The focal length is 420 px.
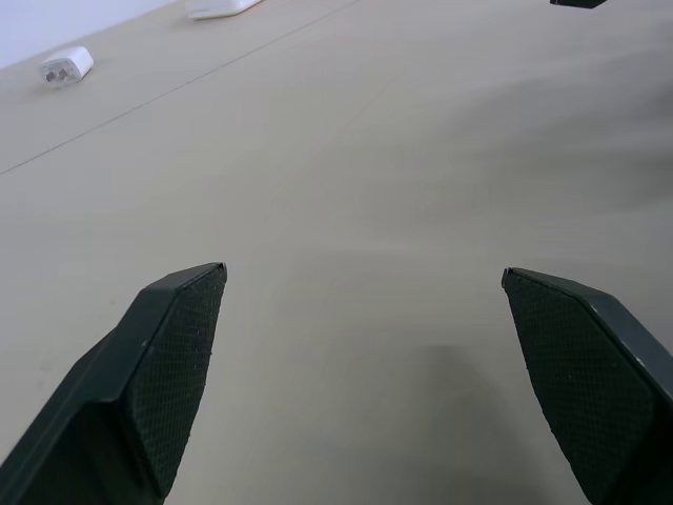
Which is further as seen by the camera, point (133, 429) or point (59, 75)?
point (59, 75)

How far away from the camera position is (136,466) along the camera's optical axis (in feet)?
0.206

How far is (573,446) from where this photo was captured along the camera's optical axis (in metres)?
0.072

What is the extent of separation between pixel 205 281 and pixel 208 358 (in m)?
0.016

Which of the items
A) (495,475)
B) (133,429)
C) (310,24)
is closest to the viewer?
(133,429)

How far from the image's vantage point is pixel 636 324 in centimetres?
6.8

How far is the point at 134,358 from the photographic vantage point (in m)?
0.060

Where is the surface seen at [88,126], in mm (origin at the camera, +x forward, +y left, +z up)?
(327, 198, 102)

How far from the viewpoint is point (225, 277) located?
103mm

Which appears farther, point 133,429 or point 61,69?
point 61,69

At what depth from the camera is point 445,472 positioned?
3.35 inches

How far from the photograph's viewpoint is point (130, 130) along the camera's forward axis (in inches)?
11.94

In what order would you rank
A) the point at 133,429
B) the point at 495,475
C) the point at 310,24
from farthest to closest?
the point at 310,24 > the point at 495,475 > the point at 133,429

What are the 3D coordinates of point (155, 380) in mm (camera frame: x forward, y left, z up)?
(63, 28, -19)

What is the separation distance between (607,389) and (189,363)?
7.2 cm

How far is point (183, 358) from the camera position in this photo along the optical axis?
0.241ft

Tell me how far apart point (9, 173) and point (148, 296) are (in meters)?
0.307

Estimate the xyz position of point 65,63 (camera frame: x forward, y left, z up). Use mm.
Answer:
(415, 275, 194)

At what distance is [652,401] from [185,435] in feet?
0.245

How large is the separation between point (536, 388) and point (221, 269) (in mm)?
75

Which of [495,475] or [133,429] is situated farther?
[495,475]

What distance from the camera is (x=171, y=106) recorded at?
1.056ft
